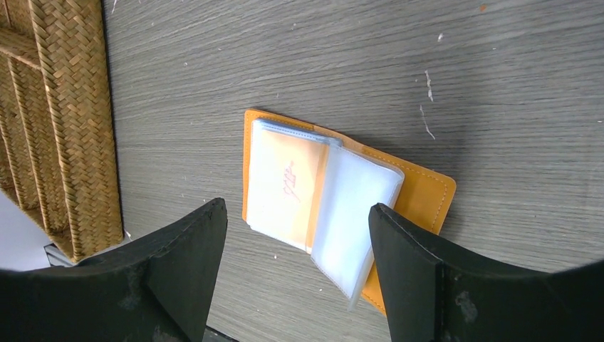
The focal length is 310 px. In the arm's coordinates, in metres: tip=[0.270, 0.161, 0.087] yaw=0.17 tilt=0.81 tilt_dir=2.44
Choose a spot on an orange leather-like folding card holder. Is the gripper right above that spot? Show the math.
Orange leather-like folding card holder: at (424, 199)
Spot straight below the gripper: (348, 178)
Gap right in the image ≈ 0.046 m
Gap up in the image ≈ -0.006 m
Image right, in the arm's axes = (cos(yaw), sin(yaw)) = (cos(0.17), sin(0.17)) = (0.986, 0.169)
Image up, in the arm's axes = (-sin(yaw), cos(yaw)) = (-0.169, 0.986)
Move = gap right × image right + gap up × image up = 0.046 × (0.986, 0.169) + (-0.006) × (-0.169, 0.986) = (0.046, 0.002) m
Goal = tip + move = (0.270, 0.161) + (0.046, 0.002) = (0.316, 0.163) m
Distance to move = √(0.046² + 0.002²) = 0.046 m
Lined up (within 0.02 m)? 0.046 ≥ 0.02, so no
